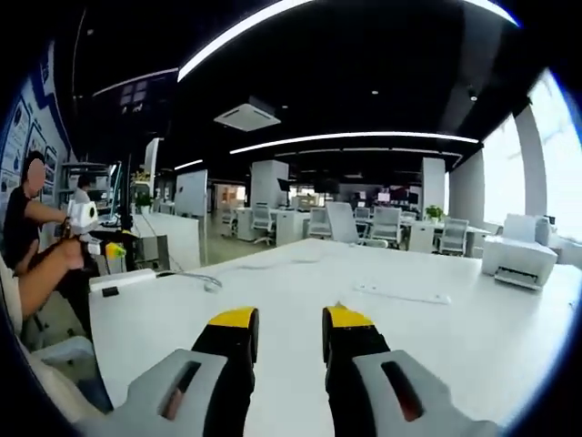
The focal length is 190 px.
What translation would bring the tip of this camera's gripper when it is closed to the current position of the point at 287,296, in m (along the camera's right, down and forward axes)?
(-0.018, 0.129, 0.320)

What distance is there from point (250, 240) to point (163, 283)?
3.982 meters

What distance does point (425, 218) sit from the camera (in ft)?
9.768

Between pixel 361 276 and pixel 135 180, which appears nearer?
pixel 361 276

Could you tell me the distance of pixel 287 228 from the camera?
3777 millimetres

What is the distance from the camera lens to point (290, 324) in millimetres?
330

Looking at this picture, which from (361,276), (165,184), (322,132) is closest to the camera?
(361,276)

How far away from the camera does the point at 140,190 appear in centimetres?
244.1

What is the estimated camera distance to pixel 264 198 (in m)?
4.925

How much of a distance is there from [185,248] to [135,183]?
1776 mm

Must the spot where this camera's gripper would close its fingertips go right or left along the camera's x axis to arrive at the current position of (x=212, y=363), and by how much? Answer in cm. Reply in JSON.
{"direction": "left", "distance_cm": 4.0}

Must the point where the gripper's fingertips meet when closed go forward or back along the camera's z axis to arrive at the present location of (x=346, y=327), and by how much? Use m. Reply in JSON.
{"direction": "back", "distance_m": 0.046}

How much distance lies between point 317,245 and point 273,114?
283.1cm

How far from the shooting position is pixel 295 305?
15.96 inches

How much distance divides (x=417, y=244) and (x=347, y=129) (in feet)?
8.990

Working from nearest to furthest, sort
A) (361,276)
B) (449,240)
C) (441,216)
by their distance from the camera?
(361,276) → (449,240) → (441,216)

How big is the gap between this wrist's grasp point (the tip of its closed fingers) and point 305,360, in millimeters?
185

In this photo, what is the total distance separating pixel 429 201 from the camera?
4.262 m

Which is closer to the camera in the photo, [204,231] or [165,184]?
[204,231]

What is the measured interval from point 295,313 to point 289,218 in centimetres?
338.1

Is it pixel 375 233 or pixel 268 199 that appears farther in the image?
pixel 268 199

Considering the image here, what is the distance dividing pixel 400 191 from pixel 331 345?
17.828ft

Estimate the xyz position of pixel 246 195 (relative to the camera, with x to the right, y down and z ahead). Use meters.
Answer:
(-1.211, -0.721, 5.221)

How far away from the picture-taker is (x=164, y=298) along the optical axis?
1.152 feet

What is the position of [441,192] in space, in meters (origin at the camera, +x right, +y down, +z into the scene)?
(4.206, -0.797, 4.076)

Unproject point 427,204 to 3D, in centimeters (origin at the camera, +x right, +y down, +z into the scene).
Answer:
(378.7, -46.3, 428.6)

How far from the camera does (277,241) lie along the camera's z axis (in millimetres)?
3921
